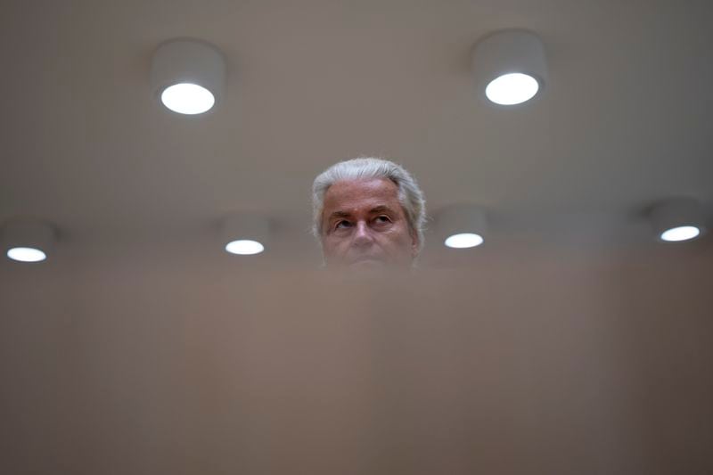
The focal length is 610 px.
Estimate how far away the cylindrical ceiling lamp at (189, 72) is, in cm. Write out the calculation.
Endpoints: (188, 37), (188, 115)
True span ≈ 25.4 cm
Span in the image = 115 - 37 = 78 px
Depth = focal length * true span / span in the image = 610 * 25.4 / 78 = 198.6 cm
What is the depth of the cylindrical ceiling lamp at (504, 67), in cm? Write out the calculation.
Endpoints: (470, 67), (547, 67)
True span ≈ 25.3 cm
Span in the image = 547 - 470 = 77 px
Depth = focal length * true span / span in the image = 610 * 25.3 / 77 = 200.4 cm
